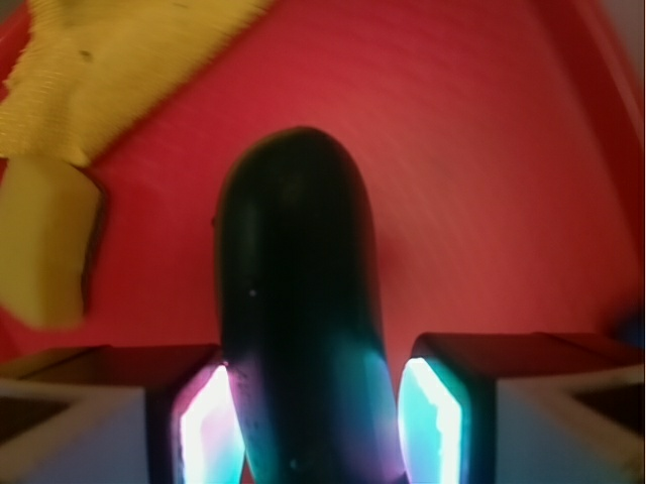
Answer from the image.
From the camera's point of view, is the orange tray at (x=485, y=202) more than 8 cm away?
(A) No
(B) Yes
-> (B)
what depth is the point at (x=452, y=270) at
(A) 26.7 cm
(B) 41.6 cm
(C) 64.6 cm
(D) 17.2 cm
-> (D)
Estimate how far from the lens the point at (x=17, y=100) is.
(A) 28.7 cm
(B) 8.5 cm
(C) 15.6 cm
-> (C)
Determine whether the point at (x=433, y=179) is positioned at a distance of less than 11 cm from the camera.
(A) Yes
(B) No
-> (B)
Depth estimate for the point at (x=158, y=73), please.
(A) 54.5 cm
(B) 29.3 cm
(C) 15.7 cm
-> (C)
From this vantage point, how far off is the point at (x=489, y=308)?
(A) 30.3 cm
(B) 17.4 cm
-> (B)
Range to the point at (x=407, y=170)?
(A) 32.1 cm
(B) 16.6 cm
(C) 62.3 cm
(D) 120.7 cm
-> (B)
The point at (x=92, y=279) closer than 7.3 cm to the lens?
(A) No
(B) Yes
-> (A)
